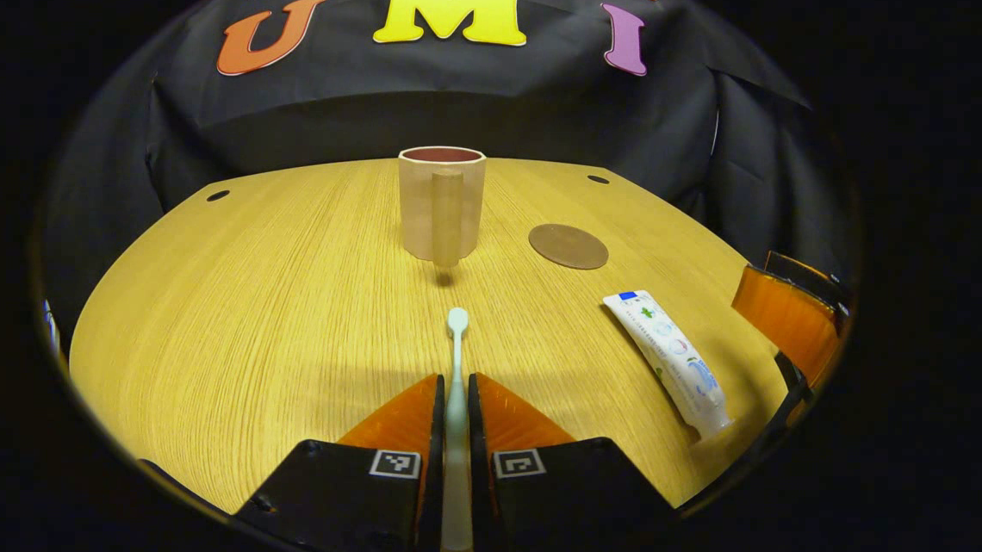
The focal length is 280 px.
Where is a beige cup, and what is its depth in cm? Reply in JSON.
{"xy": [439, 169], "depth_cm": 19.3}
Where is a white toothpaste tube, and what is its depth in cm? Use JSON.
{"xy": [650, 334], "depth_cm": 16.5}
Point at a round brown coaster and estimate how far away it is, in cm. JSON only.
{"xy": [566, 244], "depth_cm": 29.3}
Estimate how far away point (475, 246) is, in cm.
27.8
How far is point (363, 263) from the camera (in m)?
0.25
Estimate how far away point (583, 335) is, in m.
0.19
